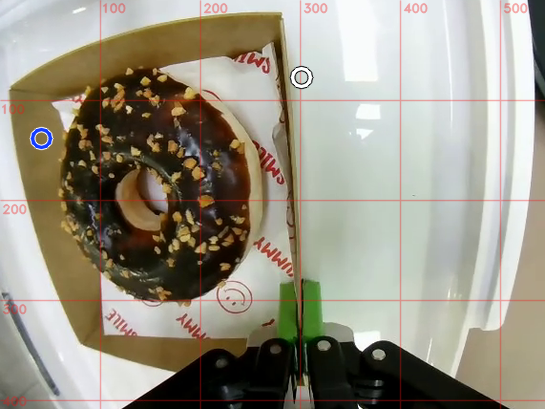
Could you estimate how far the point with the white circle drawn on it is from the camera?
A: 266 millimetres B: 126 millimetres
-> B
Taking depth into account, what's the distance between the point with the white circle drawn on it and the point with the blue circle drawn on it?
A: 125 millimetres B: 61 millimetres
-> A
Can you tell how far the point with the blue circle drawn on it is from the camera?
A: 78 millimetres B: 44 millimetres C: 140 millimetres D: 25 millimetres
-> C
